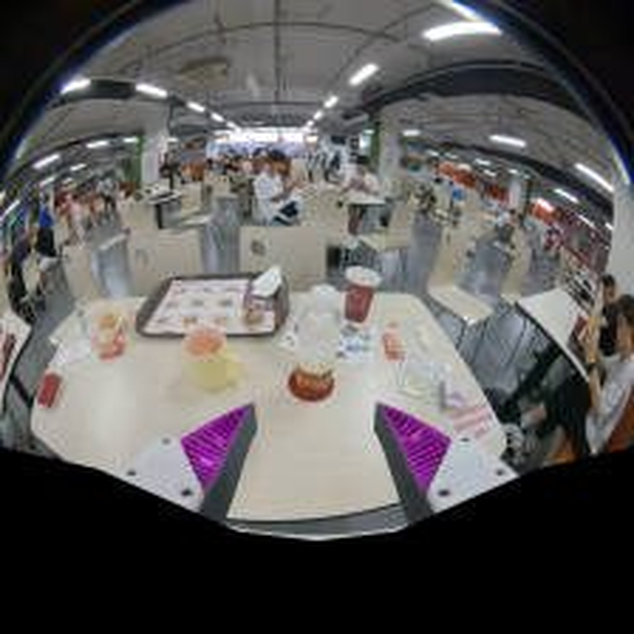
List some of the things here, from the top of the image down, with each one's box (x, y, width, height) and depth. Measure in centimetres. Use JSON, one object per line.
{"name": "beige chair", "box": [167, 181, 34, 40], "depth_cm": 291.0}
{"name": "beige chair", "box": [359, 204, 60, 85], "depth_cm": 191.5}
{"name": "beige chair", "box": [241, 224, 84, 68], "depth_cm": 95.4}
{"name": "beige chair", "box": [427, 226, 65, 122], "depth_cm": 156.6}
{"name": "beige chair", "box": [127, 232, 77, 65], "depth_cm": 83.0}
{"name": "beige chair", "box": [495, 243, 37, 122], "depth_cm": 163.9}
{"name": "dark red paper cup", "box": [345, 266, 37, 57], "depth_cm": 57.8}
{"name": "white crumpled napkin", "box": [252, 266, 31, 31], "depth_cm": 71.2}
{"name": "brown serving tray", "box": [136, 272, 153, 65], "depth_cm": 65.1}
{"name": "clear plastic bottle", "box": [297, 286, 45, 110], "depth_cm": 36.0}
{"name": "yellow mug", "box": [184, 328, 59, 63], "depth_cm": 39.2}
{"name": "red packet", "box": [382, 334, 23, 25], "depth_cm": 57.2}
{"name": "red packet", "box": [99, 342, 26, 17], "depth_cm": 46.1}

